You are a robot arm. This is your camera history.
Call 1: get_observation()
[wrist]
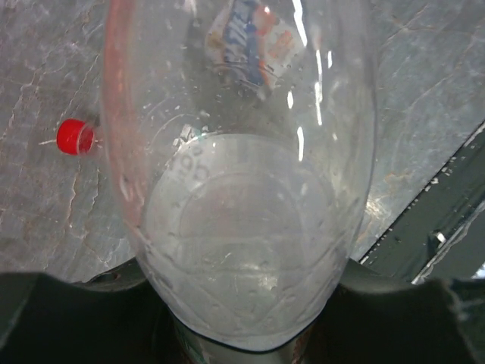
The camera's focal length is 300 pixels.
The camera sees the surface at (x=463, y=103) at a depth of 327mm.
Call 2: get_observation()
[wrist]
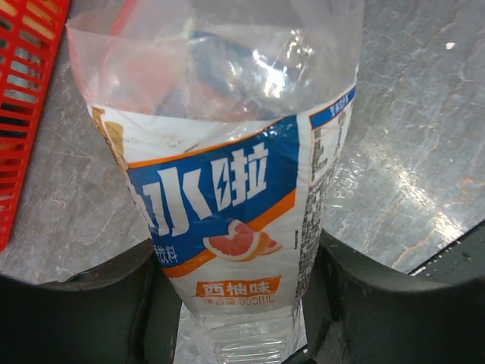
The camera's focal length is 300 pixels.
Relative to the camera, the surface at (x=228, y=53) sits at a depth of 62mm.
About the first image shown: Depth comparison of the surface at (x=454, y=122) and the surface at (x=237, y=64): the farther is the surface at (x=454, y=122).
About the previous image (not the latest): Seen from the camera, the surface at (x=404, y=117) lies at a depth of 322mm.
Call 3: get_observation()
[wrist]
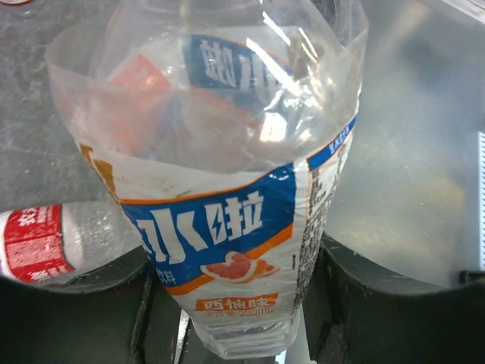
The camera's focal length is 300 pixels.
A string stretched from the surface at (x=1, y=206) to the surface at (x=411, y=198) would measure 561mm.
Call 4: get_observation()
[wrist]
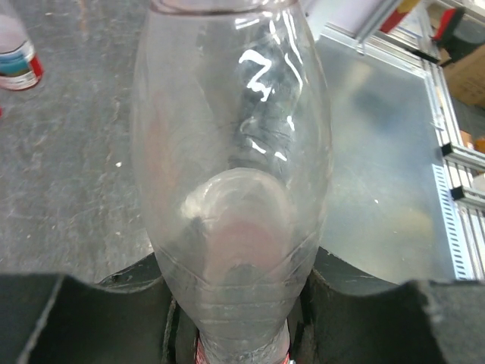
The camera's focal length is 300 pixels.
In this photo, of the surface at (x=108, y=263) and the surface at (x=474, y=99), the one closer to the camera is the surface at (x=108, y=263).
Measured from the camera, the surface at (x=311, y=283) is 78mm away.
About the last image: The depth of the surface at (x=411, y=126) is 693mm.
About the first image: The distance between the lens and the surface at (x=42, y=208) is 296mm.
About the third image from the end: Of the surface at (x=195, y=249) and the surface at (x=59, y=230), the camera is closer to the surface at (x=195, y=249).
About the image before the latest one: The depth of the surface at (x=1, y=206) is 312mm.
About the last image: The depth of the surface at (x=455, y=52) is 1460mm.
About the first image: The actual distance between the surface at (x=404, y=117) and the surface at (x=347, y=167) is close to 85mm.
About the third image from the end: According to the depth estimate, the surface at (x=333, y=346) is 86mm from the camera.
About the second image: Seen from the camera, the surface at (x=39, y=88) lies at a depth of 339mm.
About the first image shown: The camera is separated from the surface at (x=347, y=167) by 314mm.
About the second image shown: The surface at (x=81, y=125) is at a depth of 353mm.
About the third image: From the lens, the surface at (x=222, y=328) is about 110mm away.
